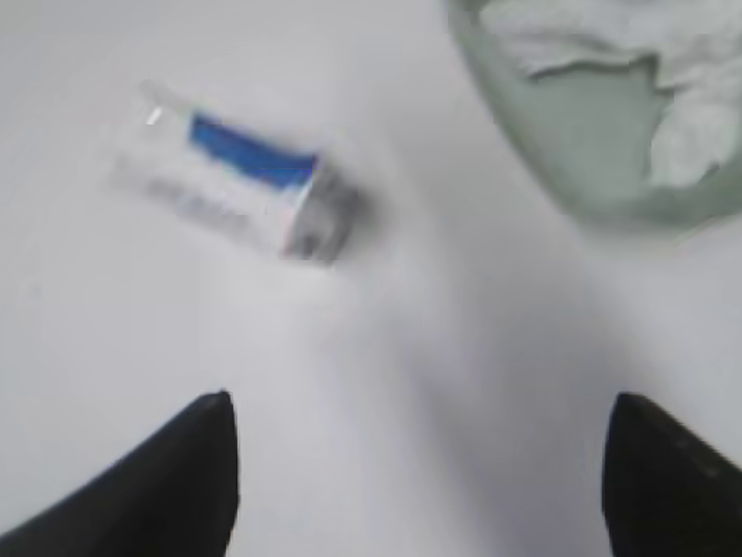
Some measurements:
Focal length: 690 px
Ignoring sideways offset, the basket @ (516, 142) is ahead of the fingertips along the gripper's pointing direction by 0.237 meters.
